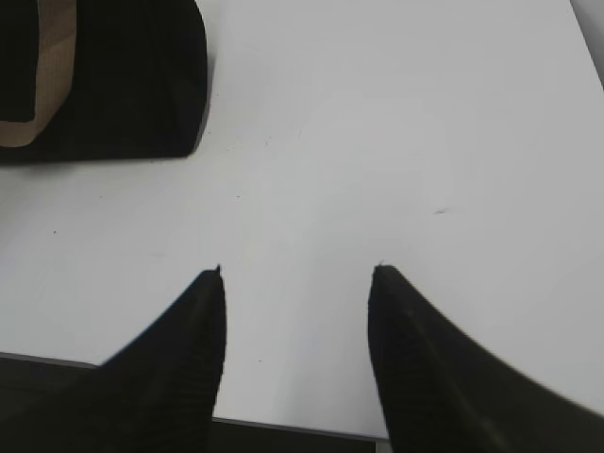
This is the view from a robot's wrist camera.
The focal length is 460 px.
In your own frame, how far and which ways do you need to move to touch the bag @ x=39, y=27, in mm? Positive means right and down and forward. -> [-185, -53, 270]
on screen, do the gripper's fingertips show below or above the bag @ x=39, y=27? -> below
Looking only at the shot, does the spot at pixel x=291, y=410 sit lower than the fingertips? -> yes
